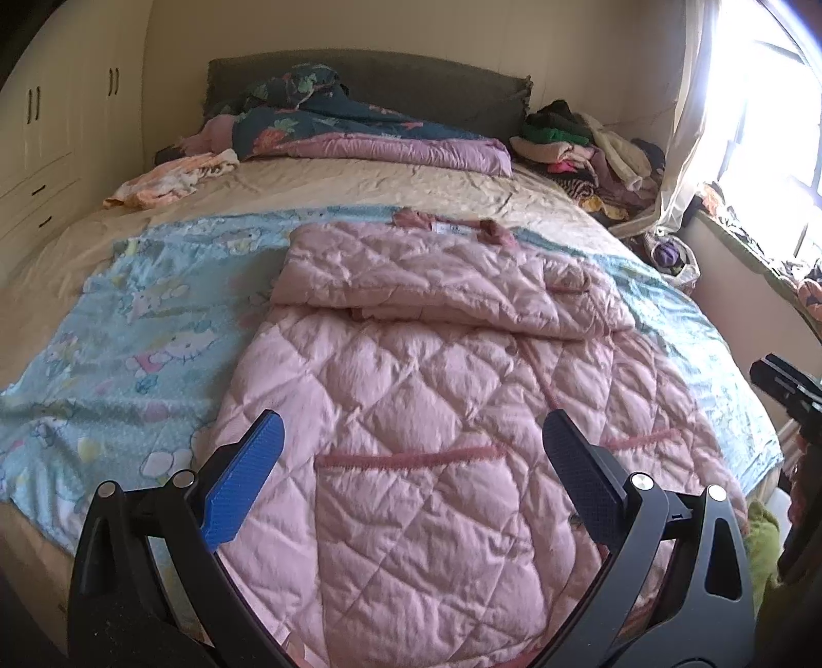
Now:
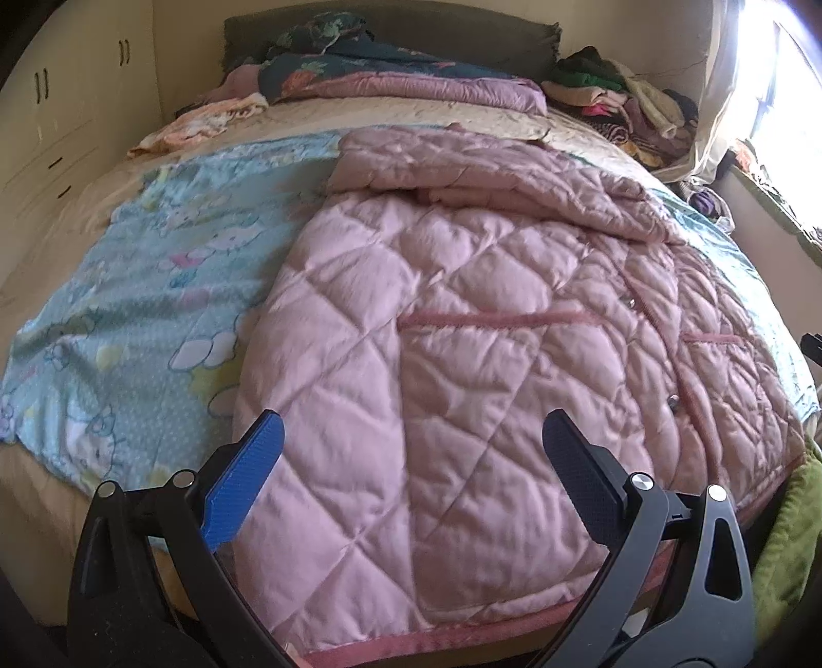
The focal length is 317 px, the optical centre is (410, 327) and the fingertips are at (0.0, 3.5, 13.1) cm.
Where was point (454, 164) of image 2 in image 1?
[385, 284]
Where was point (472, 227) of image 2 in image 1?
[397, 352]
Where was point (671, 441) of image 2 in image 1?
[564, 556]
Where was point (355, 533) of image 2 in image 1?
[282, 617]
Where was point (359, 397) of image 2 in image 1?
[282, 526]
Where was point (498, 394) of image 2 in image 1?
[391, 528]
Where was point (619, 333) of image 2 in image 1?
[523, 461]
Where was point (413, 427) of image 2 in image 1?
[324, 548]
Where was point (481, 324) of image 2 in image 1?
[383, 466]
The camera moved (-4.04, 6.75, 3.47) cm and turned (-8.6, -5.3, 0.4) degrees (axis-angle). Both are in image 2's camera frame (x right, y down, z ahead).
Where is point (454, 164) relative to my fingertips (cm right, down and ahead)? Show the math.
In image 1: (385, 284)
Lens distortion: too large to triangulate
Estimated depth ≈ 28.1 cm
Right of the camera ≈ 4.3 cm
Down from the camera ≈ -16.0 cm
From the fingertips = (right, down, depth) - fingertips = (4.3, -16.0, 28.1) - (0.0, 3.5, 13.1) = (4.3, -19.5, 15.0) cm
Between the fingers? no
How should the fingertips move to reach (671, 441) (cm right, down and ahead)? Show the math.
In image 1: (564, 556)
Lens distortion: too large to triangulate
Estimated depth ≈ 14.4 cm
Right of the camera ≈ 17.1 cm
Down from the camera ≈ 7.5 cm
From the fingertips = (right, down, depth) - fingertips = (17.1, 7.5, 14.4) - (0.0, 3.5, 13.1) = (17.1, 4.0, 1.3) cm
Between the fingers? no
